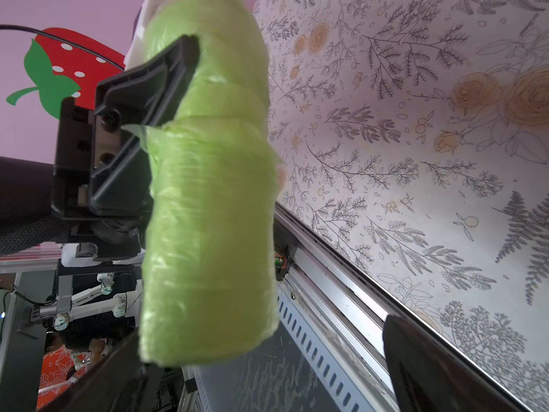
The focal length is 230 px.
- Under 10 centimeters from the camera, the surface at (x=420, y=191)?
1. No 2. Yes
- 1. No
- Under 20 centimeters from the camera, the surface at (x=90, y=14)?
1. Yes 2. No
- 2. No
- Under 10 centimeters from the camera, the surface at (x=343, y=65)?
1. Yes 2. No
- 2. No
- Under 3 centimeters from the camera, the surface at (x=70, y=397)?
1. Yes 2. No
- 2. No
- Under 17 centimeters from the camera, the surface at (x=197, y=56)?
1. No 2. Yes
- 2. Yes
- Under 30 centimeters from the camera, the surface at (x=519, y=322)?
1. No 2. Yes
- 2. Yes
